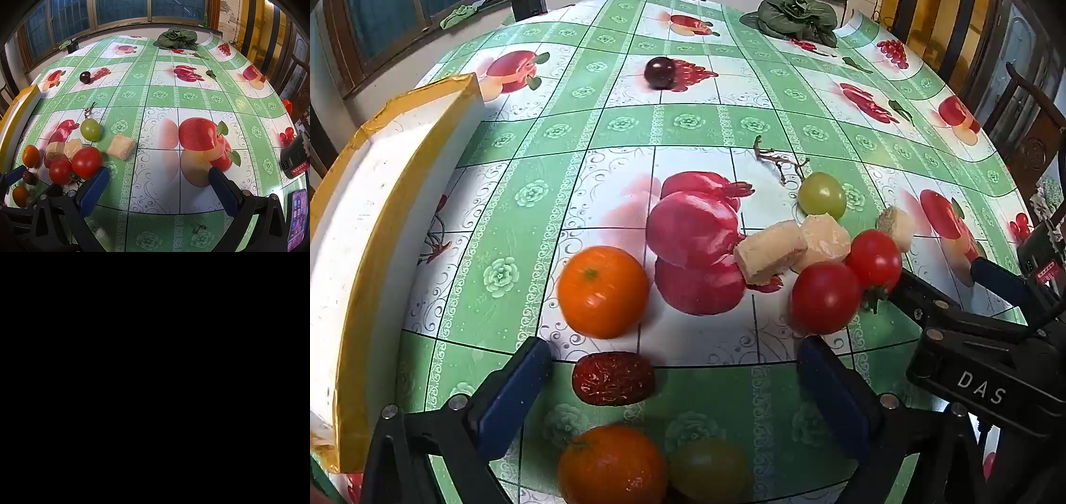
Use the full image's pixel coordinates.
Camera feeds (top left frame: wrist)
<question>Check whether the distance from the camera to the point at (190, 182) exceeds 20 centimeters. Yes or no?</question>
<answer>No</answer>
